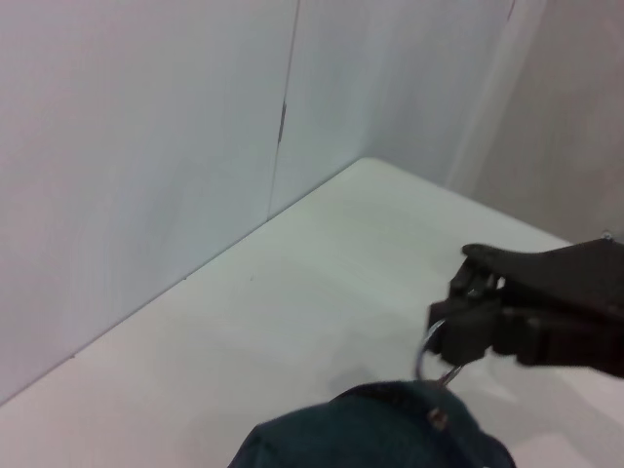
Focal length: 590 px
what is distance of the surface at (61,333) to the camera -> 46.6 centimeters.
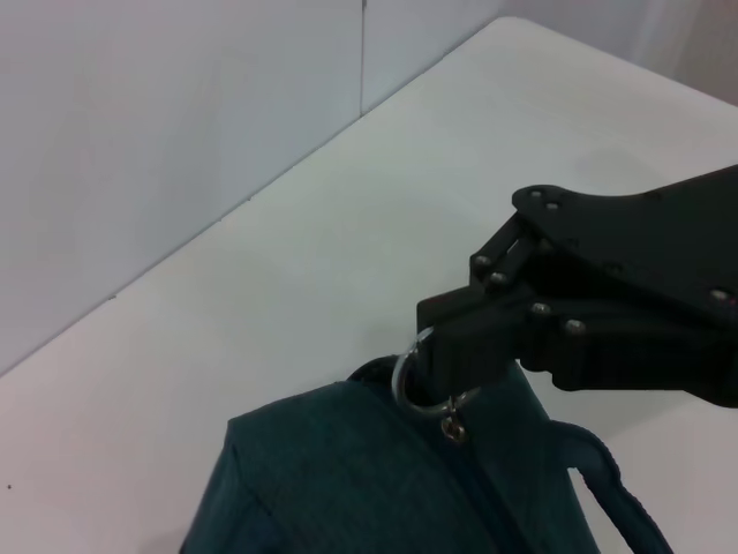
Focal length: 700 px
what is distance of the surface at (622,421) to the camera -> 43.2 centimeters.
